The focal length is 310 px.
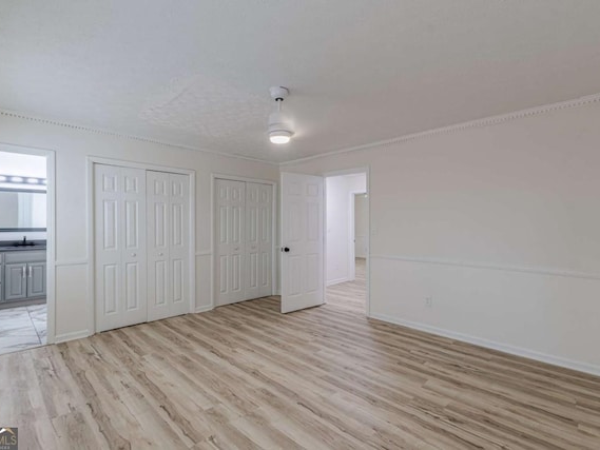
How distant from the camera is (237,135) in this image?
389 centimetres

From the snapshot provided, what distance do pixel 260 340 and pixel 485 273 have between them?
2609mm

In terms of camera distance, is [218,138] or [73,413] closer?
[73,413]

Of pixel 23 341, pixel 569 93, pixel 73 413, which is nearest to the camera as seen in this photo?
pixel 73 413

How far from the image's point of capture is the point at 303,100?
2806 millimetres

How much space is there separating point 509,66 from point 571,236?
5.77 ft

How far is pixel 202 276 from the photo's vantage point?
4.63m

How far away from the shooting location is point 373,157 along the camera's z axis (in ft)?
14.3

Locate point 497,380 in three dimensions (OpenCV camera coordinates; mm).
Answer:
(1674, 1329, 2678)

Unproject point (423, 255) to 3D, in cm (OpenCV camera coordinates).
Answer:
(154, 38, 391)

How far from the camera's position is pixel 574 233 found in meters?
2.95

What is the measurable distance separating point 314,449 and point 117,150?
3.83 meters

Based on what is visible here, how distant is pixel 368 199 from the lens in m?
4.41

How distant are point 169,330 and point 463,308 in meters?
3.54

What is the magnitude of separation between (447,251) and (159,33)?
3.54m

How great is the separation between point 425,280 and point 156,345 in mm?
3259

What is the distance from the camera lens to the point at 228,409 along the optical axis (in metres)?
2.21

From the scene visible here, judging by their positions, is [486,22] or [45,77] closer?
[486,22]

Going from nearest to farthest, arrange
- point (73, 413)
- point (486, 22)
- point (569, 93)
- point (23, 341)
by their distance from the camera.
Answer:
1. point (486, 22)
2. point (73, 413)
3. point (569, 93)
4. point (23, 341)

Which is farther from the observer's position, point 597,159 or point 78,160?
point 78,160

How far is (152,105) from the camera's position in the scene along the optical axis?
289cm

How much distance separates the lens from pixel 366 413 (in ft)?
7.19

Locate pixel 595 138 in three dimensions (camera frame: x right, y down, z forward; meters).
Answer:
(2.64, -0.77, 2.85)
